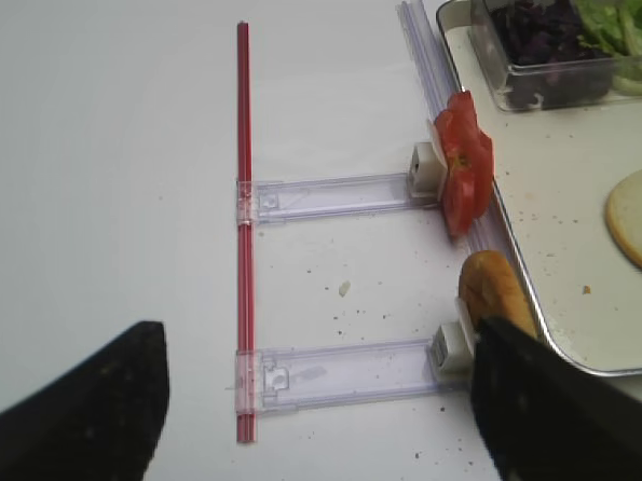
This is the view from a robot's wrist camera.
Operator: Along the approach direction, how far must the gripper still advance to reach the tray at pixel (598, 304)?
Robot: 20.5 cm more.
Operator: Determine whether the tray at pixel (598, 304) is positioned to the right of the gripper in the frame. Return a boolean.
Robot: True
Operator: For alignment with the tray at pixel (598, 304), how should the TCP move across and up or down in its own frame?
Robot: It's 18.6 cm right and 10.1 cm down in the gripper's frame.
